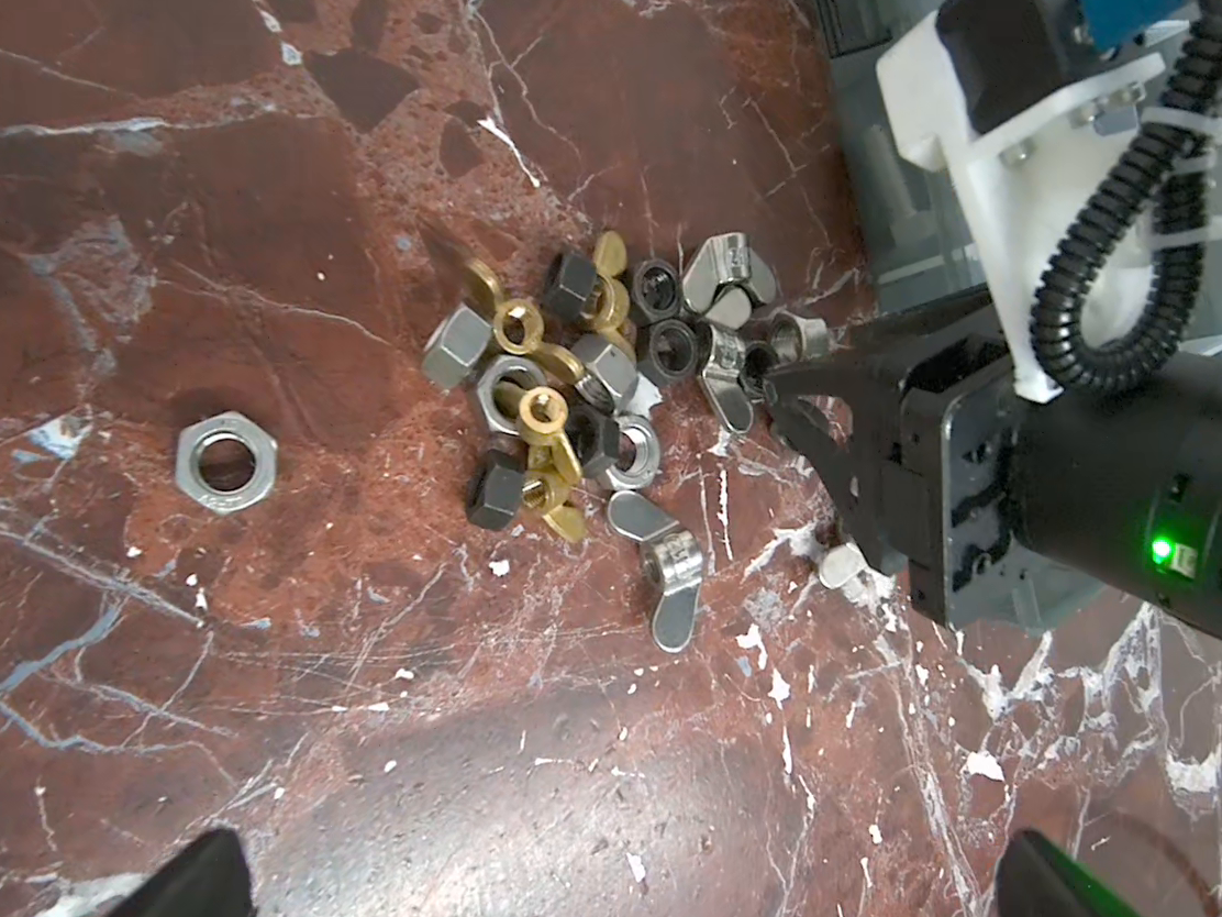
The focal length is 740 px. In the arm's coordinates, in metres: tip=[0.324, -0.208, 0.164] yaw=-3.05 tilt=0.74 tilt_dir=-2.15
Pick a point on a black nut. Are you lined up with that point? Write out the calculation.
Black nut: pixel (499, 483)
Going straight down, the gripper lands at: (386, 675)
Offset right in the picture: about 0.028 m
Offset up in the picture: about 0.055 m
Picture right, in the arm's axes = (cos(yaw), sin(yaw)) = (cos(-3.05), sin(-3.05)) = (-0.996, -0.091)
Picture up, in the arm's axes = (-sin(yaw), cos(yaw)) = (0.091, -0.996)
Move = offset right * picture right + offset up * picture up = 0.028 * (-0.996, -0.091) + 0.055 * (0.091, -0.996) = (-0.023, -0.057) m
New position = tip + move = (0.324, -0.208) + (-0.023, -0.057) = (0.301, -0.265) m
Distance to move = sqrt((-0.023)^2 + (-0.057)^2) = 0.061 m
Lined up (within 0.02 m)? 0.061 >= 0.02, so no
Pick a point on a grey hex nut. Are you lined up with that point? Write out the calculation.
Grey hex nut: pixel (455, 345)
Going straight down, the gripper lands at: (386, 675)
Offset right in the picture: about 0.012 m
Offset up in the picture: about 0.092 m
Picture right, in the arm's axes = (cos(yaw), sin(yaw)) = (cos(-3.05), sin(-3.05)) = (-0.996, -0.091)
Picture up, in the arm's axes = (-sin(yaw), cos(yaw)) = (0.091, -0.996)
Move = offset right * picture right + offset up * picture up = 0.012 * (-0.996, -0.091) + 0.092 * (0.091, -0.996) = (-0.004, -0.093) m
New position = tip + move = (0.324, -0.208) + (-0.004, -0.093) = (0.320, -0.301) m
Distance to move = sqrt((-0.004)^2 + (-0.093)^2) = 0.093 m
Lined up (within 0.02 m)? 0.093 >= 0.02, so no
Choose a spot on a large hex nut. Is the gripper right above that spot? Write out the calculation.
Large hex nut: pixel (229, 428)
Going straight down, the gripper lands at: (386, 675)
Offset right in the picture: about -0.045 m
Offset up in the picture: about 0.067 m
Picture right, in the arm's axes = (cos(yaw), sin(yaw)) = (cos(-3.05), sin(-3.05)) = (-0.996, -0.091)
Picture up, in the arm's axes = (-sin(yaw), cos(yaw)) = (0.091, -0.996)
Move = offset right * picture right + offset up * picture up = -0.045 * (-0.996, -0.091) + 0.067 * (0.091, -0.996) = (0.051, -0.063) m
New position = tip + move = (0.324, -0.208) + (0.051, -0.063) = (0.375, -0.271) m
Distance to move = sqrt(0.051^2 + (-0.063)^2) = 0.081 m
Lined up (within 0.02 m)? 0.081 >= 0.02, so no
